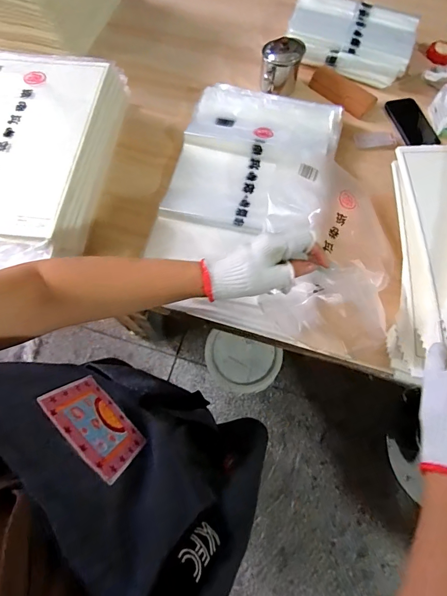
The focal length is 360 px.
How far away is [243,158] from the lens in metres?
0.691

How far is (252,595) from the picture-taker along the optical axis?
1.204 m

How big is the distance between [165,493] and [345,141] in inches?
29.23

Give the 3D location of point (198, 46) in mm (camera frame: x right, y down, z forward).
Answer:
(-62, -633, 823)

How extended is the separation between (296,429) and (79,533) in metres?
1.207

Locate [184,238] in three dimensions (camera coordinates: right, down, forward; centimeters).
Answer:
(-7.0, -11.2, 63.9)

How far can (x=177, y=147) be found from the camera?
0.733 metres

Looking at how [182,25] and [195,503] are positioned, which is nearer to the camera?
[195,503]

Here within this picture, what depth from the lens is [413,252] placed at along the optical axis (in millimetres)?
503

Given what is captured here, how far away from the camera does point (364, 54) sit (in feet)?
2.497

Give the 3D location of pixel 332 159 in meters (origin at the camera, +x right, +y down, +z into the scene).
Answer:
(0.215, -0.274, 0.658)

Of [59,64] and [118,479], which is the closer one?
[118,479]

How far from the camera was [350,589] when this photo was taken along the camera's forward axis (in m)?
1.198

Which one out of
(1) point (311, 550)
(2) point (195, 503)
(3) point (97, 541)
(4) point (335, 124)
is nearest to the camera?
(3) point (97, 541)

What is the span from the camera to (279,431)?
1332 mm

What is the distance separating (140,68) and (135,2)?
0.269m

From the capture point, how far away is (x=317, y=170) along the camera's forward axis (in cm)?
62.2

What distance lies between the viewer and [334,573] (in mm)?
1215

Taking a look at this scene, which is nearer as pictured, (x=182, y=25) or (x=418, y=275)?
(x=418, y=275)

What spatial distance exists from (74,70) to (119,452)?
0.666m

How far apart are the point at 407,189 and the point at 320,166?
0.168 m

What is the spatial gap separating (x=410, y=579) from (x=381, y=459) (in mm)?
1124

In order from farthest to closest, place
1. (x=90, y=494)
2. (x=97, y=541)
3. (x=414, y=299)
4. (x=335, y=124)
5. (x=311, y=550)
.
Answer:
(x=311, y=550)
(x=335, y=124)
(x=414, y=299)
(x=90, y=494)
(x=97, y=541)
